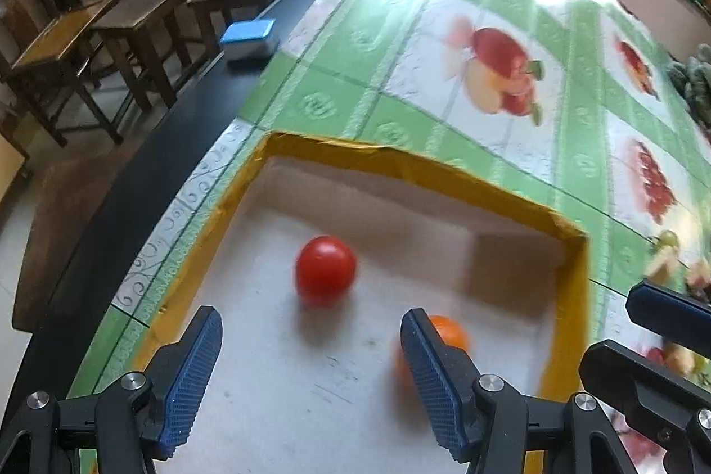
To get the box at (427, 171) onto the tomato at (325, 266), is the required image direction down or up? down
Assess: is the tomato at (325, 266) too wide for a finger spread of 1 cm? yes
